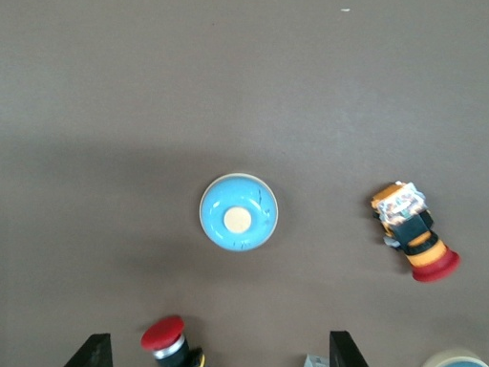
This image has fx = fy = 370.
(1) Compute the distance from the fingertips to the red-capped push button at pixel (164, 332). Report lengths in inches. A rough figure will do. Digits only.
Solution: 6
